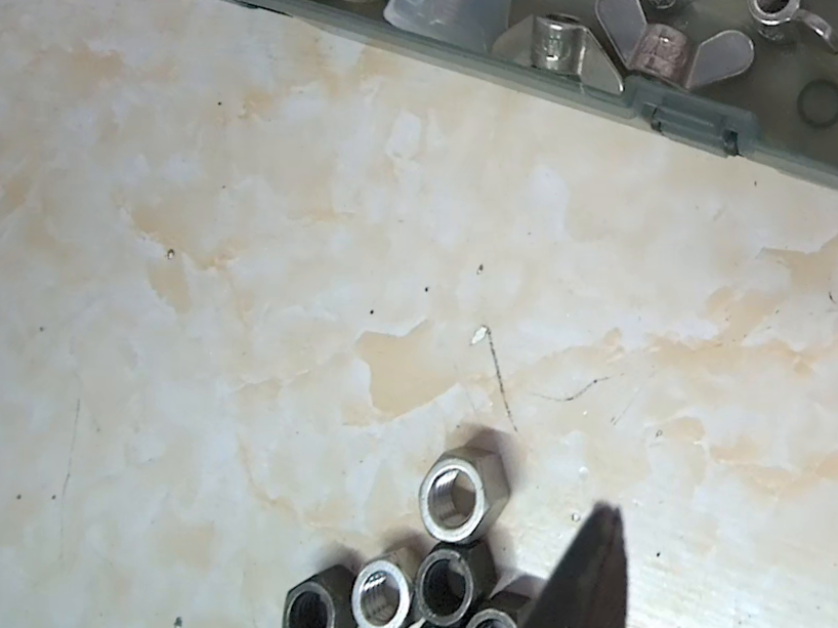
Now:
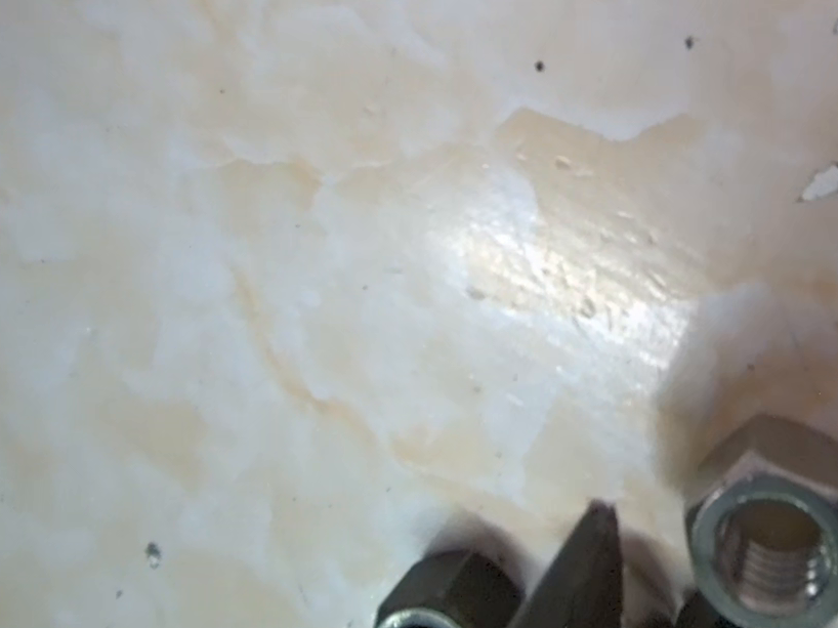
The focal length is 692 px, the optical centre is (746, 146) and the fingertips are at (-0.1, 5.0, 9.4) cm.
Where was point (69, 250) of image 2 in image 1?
[162, 450]
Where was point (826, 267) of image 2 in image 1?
[483, 371]
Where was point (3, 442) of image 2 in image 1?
[109, 576]
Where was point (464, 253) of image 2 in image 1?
[342, 404]
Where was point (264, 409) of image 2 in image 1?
[245, 513]
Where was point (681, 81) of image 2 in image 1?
[424, 305]
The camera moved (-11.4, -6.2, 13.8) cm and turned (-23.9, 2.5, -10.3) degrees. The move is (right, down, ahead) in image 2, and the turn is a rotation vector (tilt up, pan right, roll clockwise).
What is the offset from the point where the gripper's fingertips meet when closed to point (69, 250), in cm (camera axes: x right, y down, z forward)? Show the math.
In image 1: (162, 450)
Lens distortion: small, but non-square pixels can throw off triangulation
Depth: about 12.3 cm
Right of the camera: about -12.1 cm
Down from the camera: about 1.7 cm
From the fingertips = (right, down, depth) - fingertips = (-12.1, 1.7, 12.3) - (-0.1, 5.0, 9.4) = (-12.0, -3.3, 2.9) cm
Would the fingertips close on that exact spot? no
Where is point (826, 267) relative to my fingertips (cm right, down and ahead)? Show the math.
In image 1: (483, 371)
Lens distortion: small
Without the rotation = (483, 371) rotated by (23.9, -2.5, 10.3) degrees = (447, 25)
Shift in x = 447 - 826 = -379 px
Pixels from centre = 447 - 746 = -299 px
Depth = (focal length * move right - pixels from centre * move ahead) / shift = (692 * (-11.4) - (-299) * 13.8) / (-379) = (-7888.8 - (-4126.2)) / (-379) = -3762.6 / (-379) = 9.9 cm
Right of the camera = (x - centre x) * depth / focal length = (826 - 746) * 9.9 / 692 = 1.1 cm
Down from the camera = (y - centre y) * depth / focal length = (267 - 146) * 9.9 / 692 = 1.7 cm
From the fingertips = (right, down, depth) - fingertips = (1.1, 1.7, 9.9) - (-0.1, 5.0, 9.4) = (1.2, -3.3, 0.5) cm
Would the fingertips close on that exact spot? no
